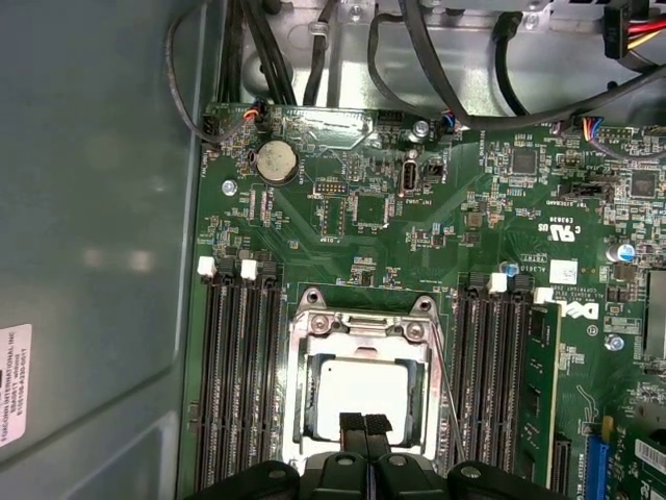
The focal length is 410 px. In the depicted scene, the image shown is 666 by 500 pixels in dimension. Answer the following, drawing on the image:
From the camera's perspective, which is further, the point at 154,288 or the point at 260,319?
the point at 260,319

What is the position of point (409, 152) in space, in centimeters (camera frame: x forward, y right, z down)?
(19.5, 3.7, -4.9)

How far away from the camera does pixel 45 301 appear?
11.4 cm

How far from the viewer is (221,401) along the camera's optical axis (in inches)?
8.09

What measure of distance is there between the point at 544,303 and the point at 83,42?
0.198 meters

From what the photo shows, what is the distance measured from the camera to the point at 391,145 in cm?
20.7

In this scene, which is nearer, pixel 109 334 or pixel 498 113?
pixel 109 334

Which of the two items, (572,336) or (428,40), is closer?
(428,40)

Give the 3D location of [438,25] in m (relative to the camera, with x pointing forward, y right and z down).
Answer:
(0.220, 0.058, -0.124)

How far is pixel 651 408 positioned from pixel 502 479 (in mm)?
120

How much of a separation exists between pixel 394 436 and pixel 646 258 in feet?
0.493

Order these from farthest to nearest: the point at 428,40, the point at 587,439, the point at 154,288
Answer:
the point at 587,439
the point at 154,288
the point at 428,40

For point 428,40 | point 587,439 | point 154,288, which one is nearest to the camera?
point 428,40

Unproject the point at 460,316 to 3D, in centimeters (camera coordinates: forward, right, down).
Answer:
(20.1, 6.3, 2.9)

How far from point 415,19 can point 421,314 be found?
0.417ft

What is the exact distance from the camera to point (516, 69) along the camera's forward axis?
0.217 metres

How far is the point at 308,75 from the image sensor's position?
0.742 ft

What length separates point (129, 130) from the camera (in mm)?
150

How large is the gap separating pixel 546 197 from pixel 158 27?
0.191m

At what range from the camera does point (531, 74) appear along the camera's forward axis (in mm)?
217

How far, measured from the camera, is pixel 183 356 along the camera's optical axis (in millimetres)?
209

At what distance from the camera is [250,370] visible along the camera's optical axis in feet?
0.675

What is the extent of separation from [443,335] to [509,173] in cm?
8.7
